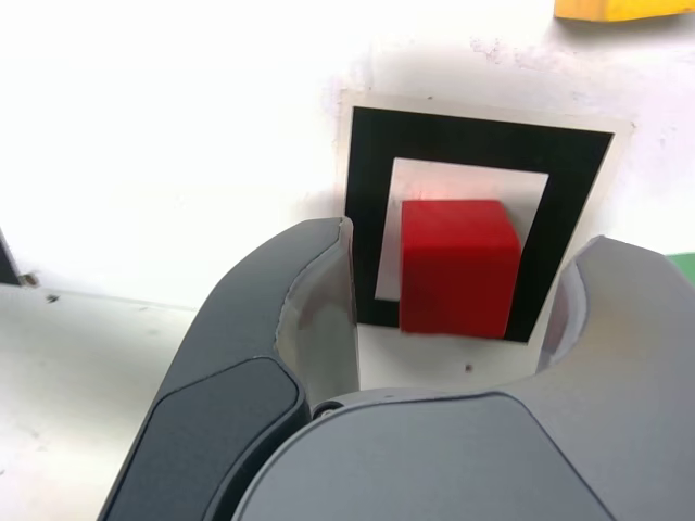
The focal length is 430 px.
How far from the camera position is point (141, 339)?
0.239 meters

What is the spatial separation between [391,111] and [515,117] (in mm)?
46

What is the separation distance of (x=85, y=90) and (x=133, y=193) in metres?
0.045

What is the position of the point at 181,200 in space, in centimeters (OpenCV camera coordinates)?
(-7.2, -2.7, 18.9)

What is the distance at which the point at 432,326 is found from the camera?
165mm

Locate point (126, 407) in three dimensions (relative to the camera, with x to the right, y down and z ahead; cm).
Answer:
(-14.2, 9.6, 27.4)

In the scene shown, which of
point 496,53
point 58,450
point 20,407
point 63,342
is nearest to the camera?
point 496,53

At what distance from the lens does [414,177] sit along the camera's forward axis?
0.172m

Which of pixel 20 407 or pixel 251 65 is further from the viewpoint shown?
pixel 20 407

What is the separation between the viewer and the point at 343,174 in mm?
175

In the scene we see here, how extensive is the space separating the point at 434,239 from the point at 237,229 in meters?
0.092

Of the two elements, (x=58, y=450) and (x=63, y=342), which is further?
(x=58, y=450)

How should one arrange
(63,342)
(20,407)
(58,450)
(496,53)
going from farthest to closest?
1. (58,450)
2. (20,407)
3. (63,342)
4. (496,53)

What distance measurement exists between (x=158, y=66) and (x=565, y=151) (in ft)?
0.519

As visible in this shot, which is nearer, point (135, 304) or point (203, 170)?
point (203, 170)

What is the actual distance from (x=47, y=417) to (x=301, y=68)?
293 millimetres

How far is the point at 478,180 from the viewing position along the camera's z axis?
0.558 ft

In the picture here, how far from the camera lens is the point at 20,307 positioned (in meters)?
0.236

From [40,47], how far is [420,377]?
226mm

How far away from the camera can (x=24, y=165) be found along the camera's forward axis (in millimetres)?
188

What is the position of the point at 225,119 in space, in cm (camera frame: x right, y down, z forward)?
(-4.7, -5.6, 16.8)

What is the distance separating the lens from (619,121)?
153mm

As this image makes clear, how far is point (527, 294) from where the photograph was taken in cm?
19.6
